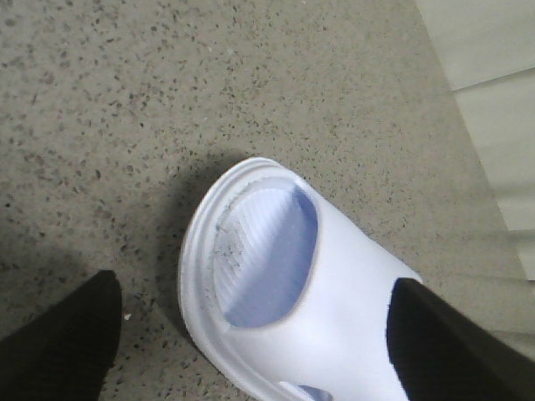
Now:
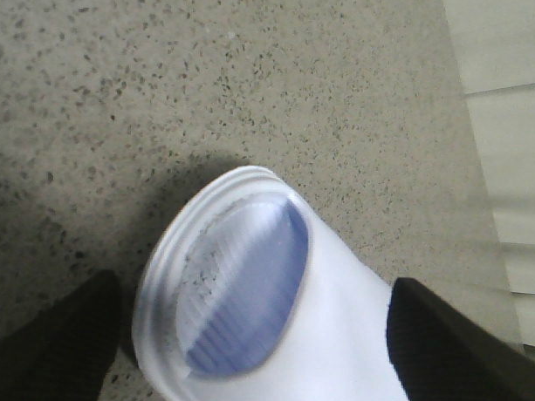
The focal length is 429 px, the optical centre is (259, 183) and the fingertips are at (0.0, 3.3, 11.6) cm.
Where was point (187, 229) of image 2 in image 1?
[213, 207]
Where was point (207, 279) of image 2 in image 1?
[234, 252]
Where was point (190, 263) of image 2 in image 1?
[220, 234]
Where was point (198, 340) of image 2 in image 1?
[232, 304]
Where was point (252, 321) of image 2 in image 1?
[275, 292]
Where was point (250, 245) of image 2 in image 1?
[267, 227]
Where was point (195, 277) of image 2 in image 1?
[225, 249]
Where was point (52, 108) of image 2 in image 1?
[94, 119]
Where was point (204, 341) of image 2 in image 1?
[237, 305]
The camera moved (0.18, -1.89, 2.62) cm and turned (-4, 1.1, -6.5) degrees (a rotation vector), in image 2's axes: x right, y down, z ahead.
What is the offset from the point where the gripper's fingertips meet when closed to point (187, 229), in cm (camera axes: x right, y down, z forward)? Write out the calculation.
In image 1: (213, 207)
Lens distortion: small
Corrected for the turn = (213, 207) rotated by (4, -1.1, 6.5) degrees = (204, 171)
Shift in y = 171 - 229 = -58 px
Pixels from centre = 171 - 183 = -12 px
Depth = (focal length * move down - pixels from centre * move ahead) / shift = (429 * (-1.89) - (-12) * 2.62) / (-58) = (-810.81 - (-31.44)) / (-58) = -779.37 / (-58) = 13.4 cm
Right of the camera = (x - centre x) * depth / focal length = (187 - 259) * 13.4 / 429 = -2.2 cm
Down from the camera = (y - centre y) * depth / focal length = (229 - 183) * 13.4 / 429 = 1.4 cm
From the fingertips = (right, down, depth) - fingertips = (-2.2, 1.4, 13.4) - (0.0, 3.3, 11.6) = (-2.2, -1.9, 1.8) cm
If I closed now, would that point be between the fingertips? no
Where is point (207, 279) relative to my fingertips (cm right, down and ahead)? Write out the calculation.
In image 1: (234, 252)
Lens distortion: small
Corrected for the turn = (234, 252) rotated by (4, -1.1, 6.5) degrees = (220, 218)
Shift in y = 218 - 279 = -61 px
Pixels from centre = 218 - 183 = 35 px
Depth = (focal length * move down - pixels from centre * move ahead) / shift = (429 * (-1.89) - 35 * 2.62) / (-61) = (-810.81 - 91.7) / (-61) = -902.51 / (-61) = 14.8 cm
Right of the camera = (x - centre x) * depth / focal length = (207 - 259) * 14.8 / 429 = -1.8 cm
Down from the camera = (y - centre y) * depth / focal length = (279 - 183) * 14.8 / 429 = 3.3 cm
From the fingertips = (right, down, depth) - fingertips = (-1.8, 3.3, 14.8) - (0.0, 3.3, 11.6) = (-1.8, 0.0, 3.2) cm
If I closed now, would that point be between the fingertips? no
